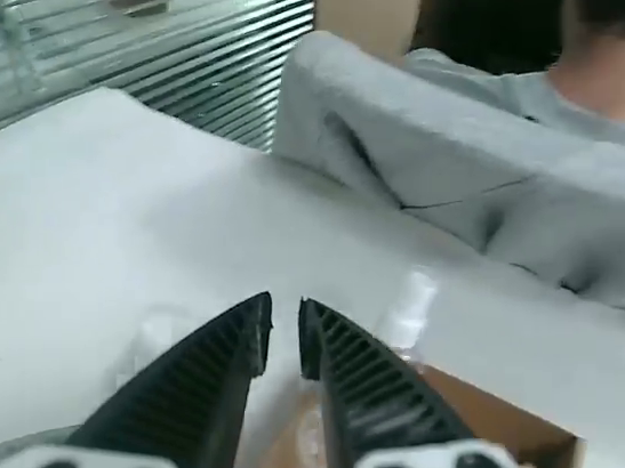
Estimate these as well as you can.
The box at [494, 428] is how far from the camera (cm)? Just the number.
32.8
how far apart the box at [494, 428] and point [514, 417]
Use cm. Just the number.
1.8
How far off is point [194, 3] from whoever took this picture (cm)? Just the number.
84.7
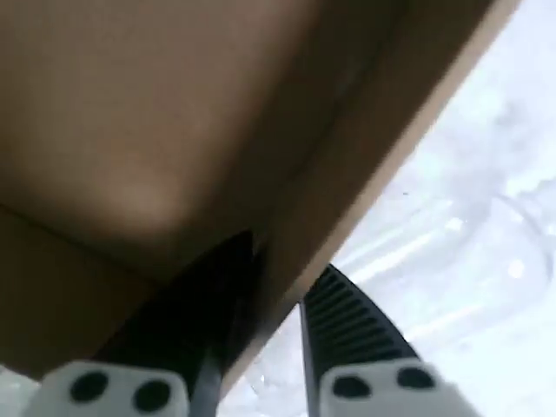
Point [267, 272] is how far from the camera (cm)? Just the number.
11.5
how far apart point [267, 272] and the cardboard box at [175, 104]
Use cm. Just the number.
6.2
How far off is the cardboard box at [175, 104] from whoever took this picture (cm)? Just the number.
12.7
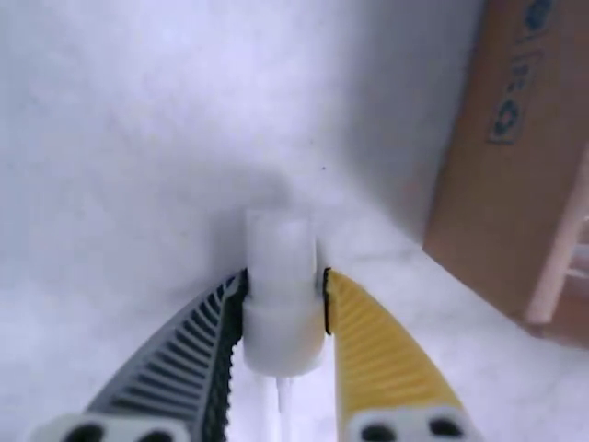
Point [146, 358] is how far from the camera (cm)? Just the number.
9.2
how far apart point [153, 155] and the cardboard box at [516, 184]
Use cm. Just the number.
9.9
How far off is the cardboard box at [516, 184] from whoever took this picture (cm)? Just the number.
9.0
